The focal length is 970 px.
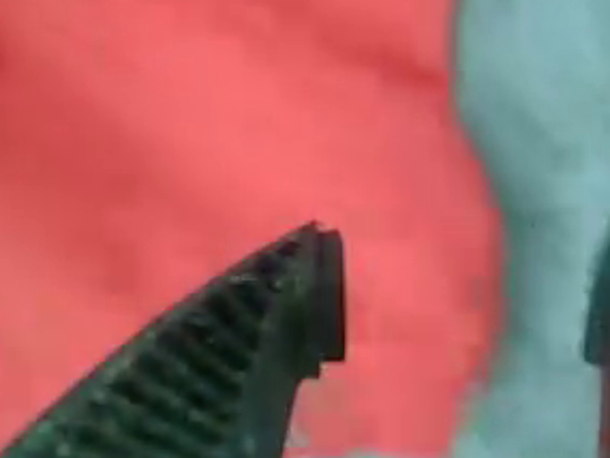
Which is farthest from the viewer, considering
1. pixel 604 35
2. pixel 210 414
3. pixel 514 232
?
pixel 514 232

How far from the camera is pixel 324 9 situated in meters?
0.190

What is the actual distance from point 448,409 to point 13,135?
0.373ft

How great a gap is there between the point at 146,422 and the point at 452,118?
11.9 cm

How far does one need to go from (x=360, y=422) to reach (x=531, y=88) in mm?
89

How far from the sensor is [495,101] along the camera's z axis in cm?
19.8

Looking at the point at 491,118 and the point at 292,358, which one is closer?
the point at 292,358

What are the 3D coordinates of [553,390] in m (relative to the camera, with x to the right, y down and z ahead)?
(0.059, 0.038, 0.232)

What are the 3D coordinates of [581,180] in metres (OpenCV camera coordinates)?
(0.059, -0.010, 0.204)

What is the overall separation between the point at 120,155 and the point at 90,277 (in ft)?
0.093

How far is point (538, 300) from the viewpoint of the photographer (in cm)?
22.0

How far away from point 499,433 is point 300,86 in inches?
4.00

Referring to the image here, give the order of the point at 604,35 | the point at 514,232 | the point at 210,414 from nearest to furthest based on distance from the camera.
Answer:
the point at 210,414 → the point at 604,35 → the point at 514,232

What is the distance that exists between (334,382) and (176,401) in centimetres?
13.2

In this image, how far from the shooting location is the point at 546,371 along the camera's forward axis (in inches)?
9.02

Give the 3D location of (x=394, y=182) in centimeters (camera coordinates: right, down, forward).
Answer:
(1.9, -1.0, 20.5)

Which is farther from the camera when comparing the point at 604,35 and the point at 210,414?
the point at 604,35

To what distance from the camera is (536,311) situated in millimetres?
222

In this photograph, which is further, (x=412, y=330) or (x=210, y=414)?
(x=412, y=330)

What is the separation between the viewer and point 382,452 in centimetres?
23.7

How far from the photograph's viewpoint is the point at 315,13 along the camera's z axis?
191mm

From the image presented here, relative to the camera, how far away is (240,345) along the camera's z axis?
0.110m

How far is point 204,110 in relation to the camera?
0.657ft
